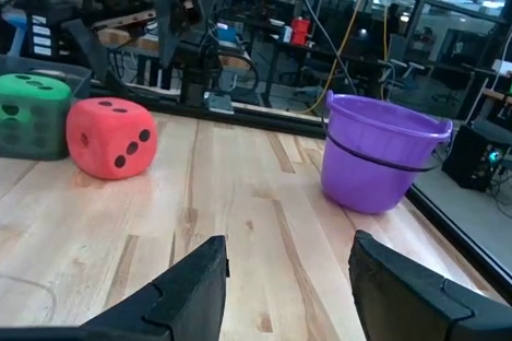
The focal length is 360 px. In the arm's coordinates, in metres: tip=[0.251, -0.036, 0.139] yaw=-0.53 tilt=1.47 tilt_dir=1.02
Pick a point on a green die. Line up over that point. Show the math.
Green die: pixel (25, 108)
Spot straight below the gripper: below the image
Gap right in the image ≈ -0.270 m
Gap up in the image ≈ 0.316 m
Image right, in the arm's axes = (cos(yaw), sin(yaw)) = (cos(-0.53), sin(-0.53)) = (0.863, -0.506)
Image up, in the arm's axes = (-sin(yaw), cos(yaw)) = (0.506, 0.863)
Move = gap right × image right + gap up × image up = -0.270 × (0.863, -0.506) + 0.316 × (0.506, 0.863) = (-0.073, 0.409) m
Target = tip + move = (0.251, -0.036) + (-0.073, 0.409) = (0.178, 0.373) m
Distance to move = √((-0.073)² + 0.409²) = 0.415 m
Lined up before the move (within 0.02 m)? 0.415 ≥ 0.02, so no
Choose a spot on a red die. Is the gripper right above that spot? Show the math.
Red die: pixel (111, 136)
Spot straight below the gripper: below the image
Gap right in the image ≈ -0.166 m
Gap up in the image ≈ 0.304 m
Image right, in the arm's axes = (cos(yaw), sin(yaw)) = (cos(-0.53), sin(-0.53)) = (0.863, -0.506)
Image up, in the arm's axes = (-sin(yaw), cos(yaw)) = (0.506, 0.863)
Move = gap right × image right + gap up × image up = -0.166 × (0.863, -0.506) + 0.304 × (0.506, 0.863) = (0.011, 0.346) m
Target = tip + move = (0.251, -0.036) + (0.011, 0.346) = (0.262, 0.310) m
Distance to move = √(0.011² + 0.346²) = 0.346 m
Lined up (within 0.02 m)? 0.346 ≥ 0.02, so no
